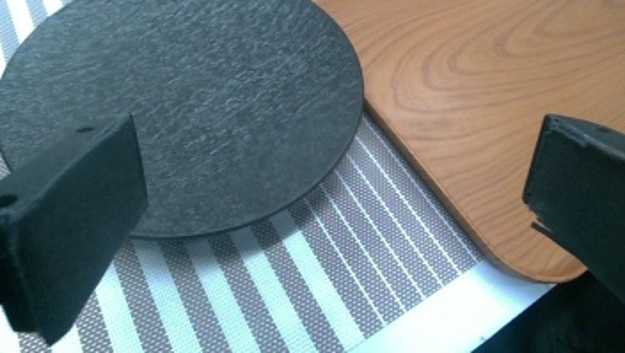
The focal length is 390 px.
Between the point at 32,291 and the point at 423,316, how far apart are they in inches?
6.84

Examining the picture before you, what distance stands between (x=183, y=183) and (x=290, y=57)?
111 mm

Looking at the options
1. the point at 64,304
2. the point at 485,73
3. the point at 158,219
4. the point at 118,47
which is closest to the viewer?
the point at 64,304

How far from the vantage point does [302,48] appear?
255mm

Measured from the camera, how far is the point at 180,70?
0.241m

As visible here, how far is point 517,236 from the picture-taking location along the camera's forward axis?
0.711ft

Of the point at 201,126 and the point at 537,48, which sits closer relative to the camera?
the point at 201,126

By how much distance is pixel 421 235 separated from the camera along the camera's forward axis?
0.215 metres

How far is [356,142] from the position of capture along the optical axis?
0.243 m

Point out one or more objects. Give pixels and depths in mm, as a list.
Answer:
- round dark plate [176, 96]: 231 mm
- striped placemat [290, 277]: 195 mm
- wooden tray [505, 84]: 274 mm

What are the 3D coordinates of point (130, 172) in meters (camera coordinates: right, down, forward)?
(-0.039, -0.001, 0.082)

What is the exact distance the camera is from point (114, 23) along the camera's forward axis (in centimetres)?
25.0

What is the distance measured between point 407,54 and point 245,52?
0.118 m

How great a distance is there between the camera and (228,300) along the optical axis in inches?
7.36

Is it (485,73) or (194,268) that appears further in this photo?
(485,73)

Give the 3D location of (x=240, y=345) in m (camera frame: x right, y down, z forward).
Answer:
(-0.033, 0.077, 0.177)

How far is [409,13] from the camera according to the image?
0.999ft

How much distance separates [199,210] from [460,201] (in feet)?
0.477
